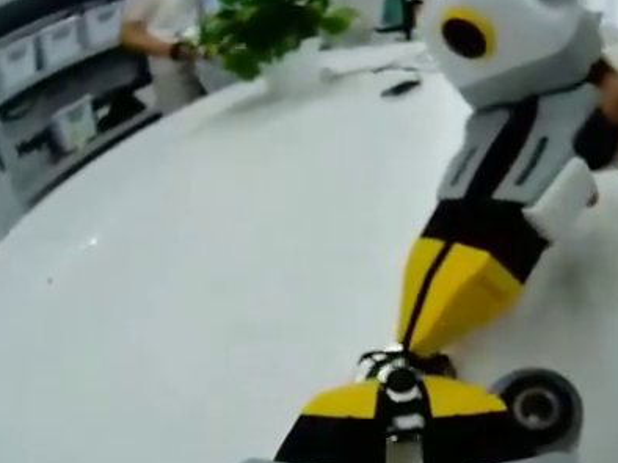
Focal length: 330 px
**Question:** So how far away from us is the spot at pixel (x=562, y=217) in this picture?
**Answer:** 96 mm.

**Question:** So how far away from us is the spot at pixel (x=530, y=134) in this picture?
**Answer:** 114 mm.

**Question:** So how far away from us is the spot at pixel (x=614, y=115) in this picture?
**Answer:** 99 mm.

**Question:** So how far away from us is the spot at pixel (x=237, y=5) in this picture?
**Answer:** 634 mm.

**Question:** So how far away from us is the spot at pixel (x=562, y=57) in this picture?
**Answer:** 92 mm.

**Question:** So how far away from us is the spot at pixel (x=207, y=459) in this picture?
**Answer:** 130 mm.

